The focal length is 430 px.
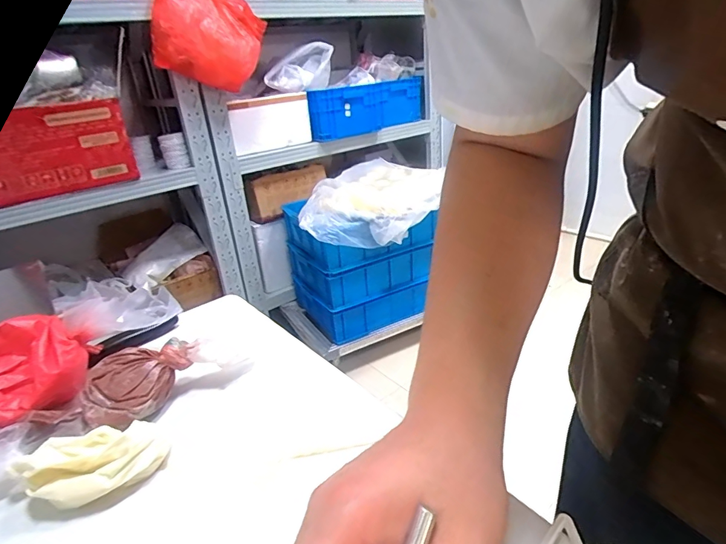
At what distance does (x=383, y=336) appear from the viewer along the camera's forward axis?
5.958 ft

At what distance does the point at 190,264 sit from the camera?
1.784 m

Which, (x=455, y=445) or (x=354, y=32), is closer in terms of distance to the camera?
(x=455, y=445)

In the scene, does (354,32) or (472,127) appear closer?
(472,127)

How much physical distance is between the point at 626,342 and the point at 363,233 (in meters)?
1.153

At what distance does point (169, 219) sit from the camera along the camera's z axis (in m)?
2.062

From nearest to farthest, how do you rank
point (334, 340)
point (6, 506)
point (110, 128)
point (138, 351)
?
point (6, 506) < point (138, 351) < point (110, 128) < point (334, 340)

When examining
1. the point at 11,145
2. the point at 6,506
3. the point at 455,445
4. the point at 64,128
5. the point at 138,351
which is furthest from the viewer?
the point at 64,128

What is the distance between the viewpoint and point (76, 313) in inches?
15.64

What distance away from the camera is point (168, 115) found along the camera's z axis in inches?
73.02

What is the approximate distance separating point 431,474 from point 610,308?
1.227 ft

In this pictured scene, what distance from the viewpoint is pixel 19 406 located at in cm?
34.9

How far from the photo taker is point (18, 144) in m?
1.040

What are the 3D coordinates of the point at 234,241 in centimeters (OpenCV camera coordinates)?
(-52.6, -12.4, 176.8)

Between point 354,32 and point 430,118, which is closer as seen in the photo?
point 430,118

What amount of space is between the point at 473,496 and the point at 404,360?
5.546 ft

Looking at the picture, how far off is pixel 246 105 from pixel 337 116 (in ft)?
1.261

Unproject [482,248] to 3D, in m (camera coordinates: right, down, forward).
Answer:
(0.079, -0.016, 0.291)

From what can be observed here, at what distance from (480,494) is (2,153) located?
1.308m

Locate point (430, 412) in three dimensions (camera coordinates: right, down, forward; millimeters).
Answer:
(34, 72, 223)

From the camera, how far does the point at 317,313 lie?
1816 mm

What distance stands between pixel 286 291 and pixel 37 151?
1.076m

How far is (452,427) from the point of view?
214 mm
